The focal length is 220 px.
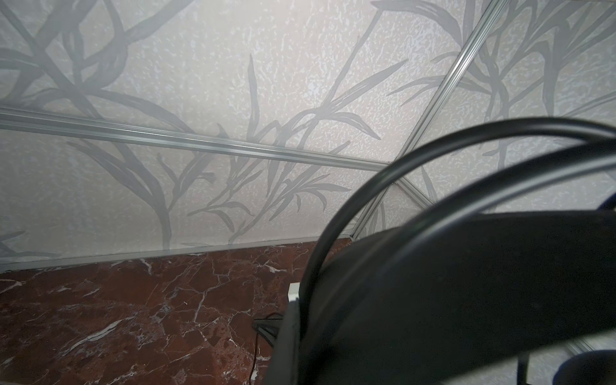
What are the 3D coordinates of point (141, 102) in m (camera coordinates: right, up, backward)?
(-0.356, 0.179, -0.463)

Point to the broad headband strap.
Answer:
[466, 300]

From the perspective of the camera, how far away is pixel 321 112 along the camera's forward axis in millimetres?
643

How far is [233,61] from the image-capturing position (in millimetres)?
482

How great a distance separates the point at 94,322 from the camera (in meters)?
0.511

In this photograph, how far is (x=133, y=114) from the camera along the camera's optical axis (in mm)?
471

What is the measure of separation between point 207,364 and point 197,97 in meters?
0.599

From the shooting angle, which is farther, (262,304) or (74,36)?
(262,304)

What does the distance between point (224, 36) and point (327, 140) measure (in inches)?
15.14

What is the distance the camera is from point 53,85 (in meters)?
0.397

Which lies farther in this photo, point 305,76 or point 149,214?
point 149,214

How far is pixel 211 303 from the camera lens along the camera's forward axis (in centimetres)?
63.1

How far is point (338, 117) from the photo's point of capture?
2.218ft

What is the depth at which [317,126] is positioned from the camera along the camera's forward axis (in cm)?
66.7

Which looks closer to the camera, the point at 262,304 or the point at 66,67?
the point at 66,67

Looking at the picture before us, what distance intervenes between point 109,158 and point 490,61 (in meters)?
1.058

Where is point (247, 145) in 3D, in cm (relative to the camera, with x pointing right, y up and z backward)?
(-16.2, 11.6, -58.5)

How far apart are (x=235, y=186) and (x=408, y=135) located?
0.669 meters
